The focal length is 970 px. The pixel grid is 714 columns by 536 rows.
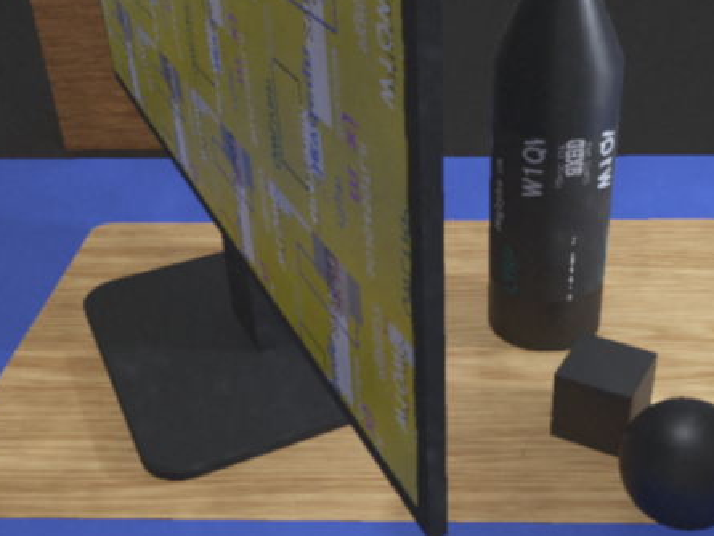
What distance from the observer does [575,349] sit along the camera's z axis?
1.819 feet

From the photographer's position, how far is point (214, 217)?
0.597 metres

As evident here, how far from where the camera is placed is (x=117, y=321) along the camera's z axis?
66.8 centimetres

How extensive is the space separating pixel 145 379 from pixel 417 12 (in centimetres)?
40.1

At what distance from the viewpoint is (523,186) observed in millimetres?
570

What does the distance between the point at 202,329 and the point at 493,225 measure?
0.205 m

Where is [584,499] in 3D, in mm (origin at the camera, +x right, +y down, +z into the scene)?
(122, 124, 516)

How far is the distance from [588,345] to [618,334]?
0.299ft

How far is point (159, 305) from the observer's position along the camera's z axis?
0.682 metres

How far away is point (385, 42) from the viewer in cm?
29.0

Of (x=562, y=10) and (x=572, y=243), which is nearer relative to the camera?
(x=562, y=10)

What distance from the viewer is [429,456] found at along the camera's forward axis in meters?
0.354

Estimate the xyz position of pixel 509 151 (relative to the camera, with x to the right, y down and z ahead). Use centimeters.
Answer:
(8.9, -6.8, 56.6)

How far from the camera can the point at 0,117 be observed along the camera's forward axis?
2.787m

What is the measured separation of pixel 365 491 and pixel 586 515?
11.9cm

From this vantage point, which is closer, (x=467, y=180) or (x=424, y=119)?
(x=424, y=119)
